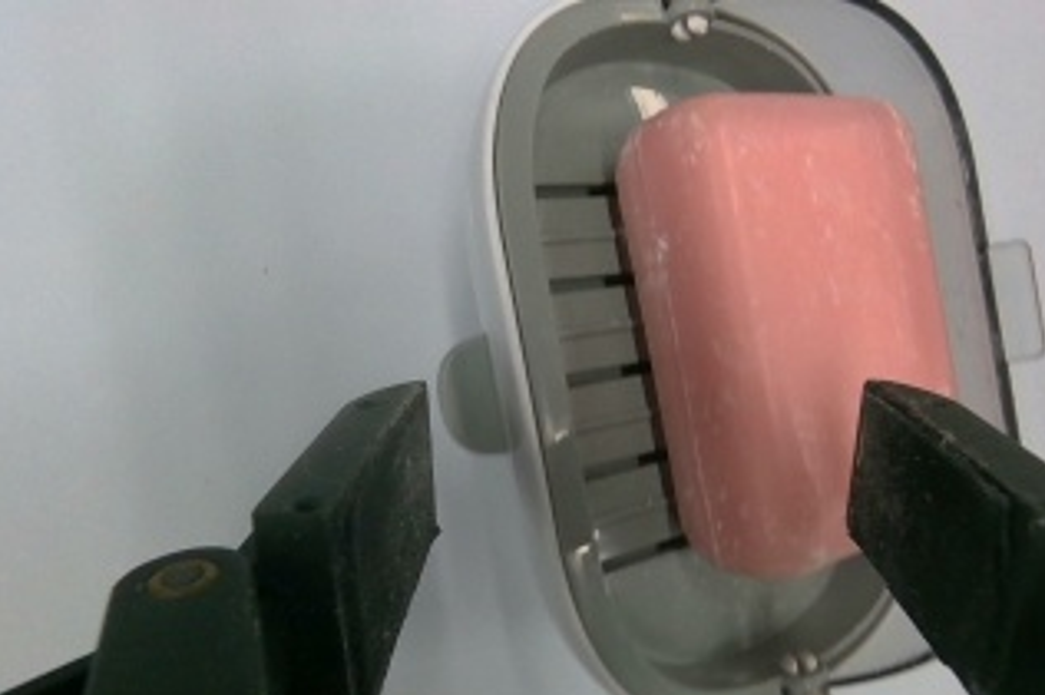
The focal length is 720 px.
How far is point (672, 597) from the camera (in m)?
0.145
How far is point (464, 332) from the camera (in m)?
0.171
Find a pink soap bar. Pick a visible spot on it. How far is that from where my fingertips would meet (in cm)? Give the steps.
Where the fingertips would meet: pixel (644, 438), depth ~ 11.2 cm
Pink soap bar: pixel (775, 226), depth ~ 14.0 cm
Ahead = object depth - fingertip depth = 14.0 - 11.2 = 2.8 cm
Right of the fingertips ~ 2.8 cm
Down from the fingertips ~ -4.0 cm
Straight-line distance = sqrt(ahead**2 + right**2 + down**2) = sqrt(2.8**2 + 2.8**2 + (-4.0)**2) = 5.6 cm
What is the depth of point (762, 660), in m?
0.143
